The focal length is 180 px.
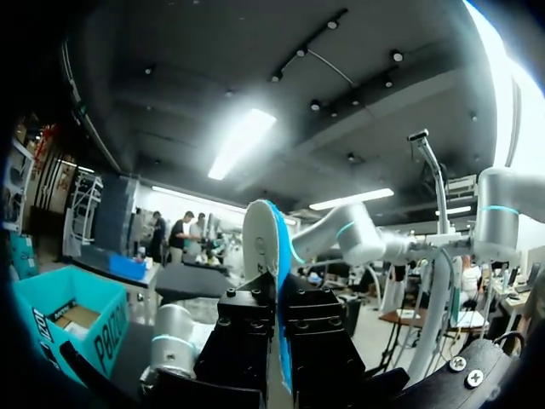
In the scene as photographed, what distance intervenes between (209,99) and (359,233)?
9.683ft

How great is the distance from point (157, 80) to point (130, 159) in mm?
3795

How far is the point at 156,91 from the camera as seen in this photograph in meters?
1.951

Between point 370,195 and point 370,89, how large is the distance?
245.2 centimetres

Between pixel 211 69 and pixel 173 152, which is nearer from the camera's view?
pixel 211 69

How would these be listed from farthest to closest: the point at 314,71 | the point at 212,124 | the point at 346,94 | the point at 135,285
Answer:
the point at 212,124
the point at 346,94
the point at 314,71
the point at 135,285

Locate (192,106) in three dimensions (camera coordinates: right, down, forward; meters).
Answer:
(-1.429, -1.740, 2.431)

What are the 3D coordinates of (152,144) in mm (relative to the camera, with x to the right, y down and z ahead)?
(-3303, -1728, 3660)

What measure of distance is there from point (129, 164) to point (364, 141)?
267.87 inches

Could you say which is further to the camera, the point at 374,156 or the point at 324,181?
the point at 324,181

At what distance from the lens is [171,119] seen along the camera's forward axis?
9.216 feet

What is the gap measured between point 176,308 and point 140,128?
452.4 cm

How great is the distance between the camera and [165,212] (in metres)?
5.037

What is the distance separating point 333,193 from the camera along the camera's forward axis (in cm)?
525.0

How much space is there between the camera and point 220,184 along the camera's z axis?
5.634 m

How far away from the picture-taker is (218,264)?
2594mm

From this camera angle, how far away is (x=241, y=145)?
220.9 cm

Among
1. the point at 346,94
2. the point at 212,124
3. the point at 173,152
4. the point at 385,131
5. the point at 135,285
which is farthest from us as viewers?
the point at 173,152

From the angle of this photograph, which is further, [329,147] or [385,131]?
[329,147]

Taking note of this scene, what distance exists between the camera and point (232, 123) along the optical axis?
113.17 inches

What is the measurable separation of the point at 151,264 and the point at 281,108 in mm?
2716

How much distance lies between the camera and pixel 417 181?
144.11 inches

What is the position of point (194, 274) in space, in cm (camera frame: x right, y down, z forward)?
(-86.0, 67.0, 164.2)
